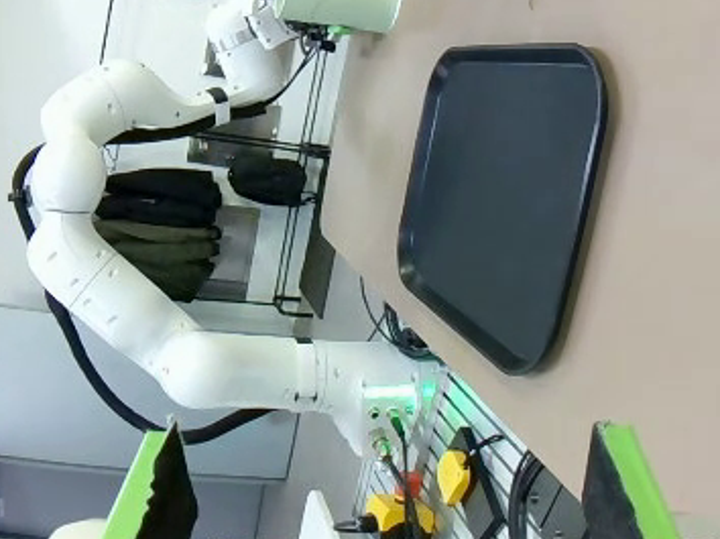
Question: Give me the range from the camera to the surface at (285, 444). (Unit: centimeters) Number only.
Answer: 463.3

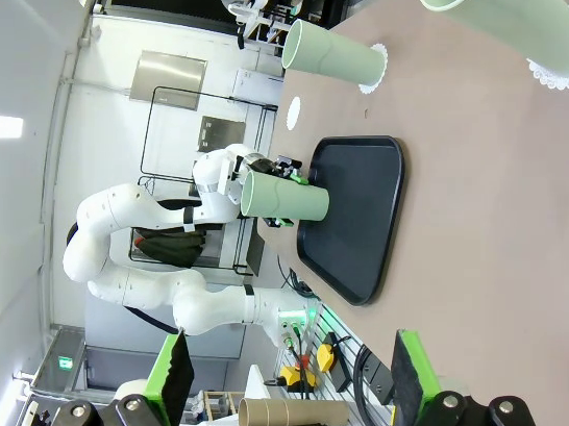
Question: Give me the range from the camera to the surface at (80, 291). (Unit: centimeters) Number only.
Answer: 408.5

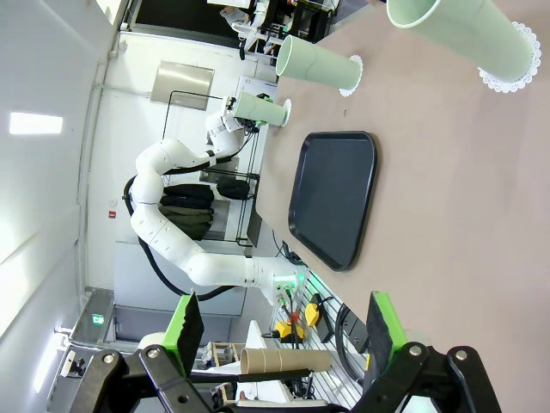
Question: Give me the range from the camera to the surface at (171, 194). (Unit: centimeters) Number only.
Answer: 395.9

